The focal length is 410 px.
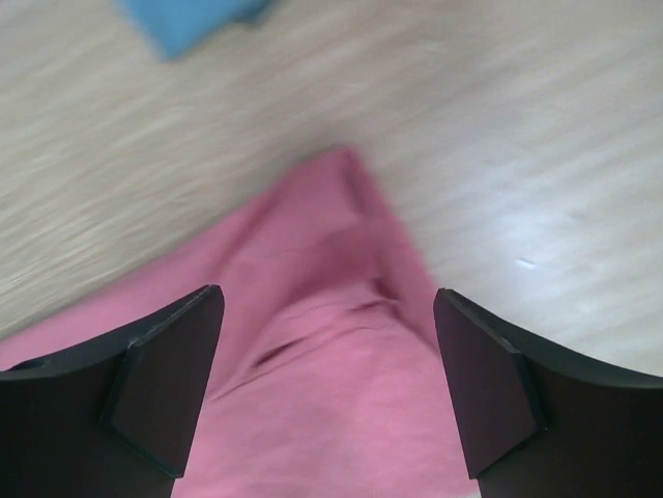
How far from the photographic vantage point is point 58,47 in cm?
25.9

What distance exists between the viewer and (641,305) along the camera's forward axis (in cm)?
23.6

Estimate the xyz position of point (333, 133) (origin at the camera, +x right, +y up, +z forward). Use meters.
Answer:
(0.000, 0.069, 0.245)

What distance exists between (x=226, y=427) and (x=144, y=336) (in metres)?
0.222

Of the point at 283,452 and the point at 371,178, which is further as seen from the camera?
the point at 283,452

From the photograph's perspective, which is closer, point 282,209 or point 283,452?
point 282,209

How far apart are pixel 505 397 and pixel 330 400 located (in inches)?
7.85

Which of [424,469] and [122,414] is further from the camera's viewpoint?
[424,469]

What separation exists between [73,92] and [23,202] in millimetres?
85

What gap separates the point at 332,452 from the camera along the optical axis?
10.95 inches

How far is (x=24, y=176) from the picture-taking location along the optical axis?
0.277 metres

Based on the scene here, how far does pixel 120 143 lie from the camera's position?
26.4cm

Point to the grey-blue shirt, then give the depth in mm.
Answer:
(193, 18), 226 mm

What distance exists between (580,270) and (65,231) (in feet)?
1.101

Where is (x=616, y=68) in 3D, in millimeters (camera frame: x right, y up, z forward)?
(155, 98, 219)

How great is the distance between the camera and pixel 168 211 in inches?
10.49

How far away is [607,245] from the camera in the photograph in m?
0.233

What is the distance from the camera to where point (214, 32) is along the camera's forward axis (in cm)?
24.0
